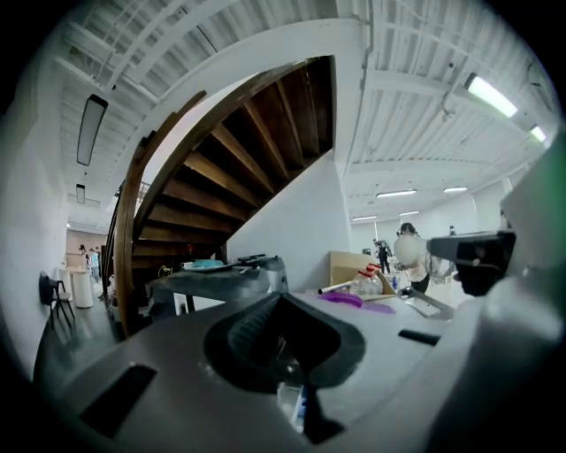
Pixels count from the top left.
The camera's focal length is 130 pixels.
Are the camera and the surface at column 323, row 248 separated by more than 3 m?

No.

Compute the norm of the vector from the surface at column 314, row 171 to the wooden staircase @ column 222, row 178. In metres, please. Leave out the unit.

1.22

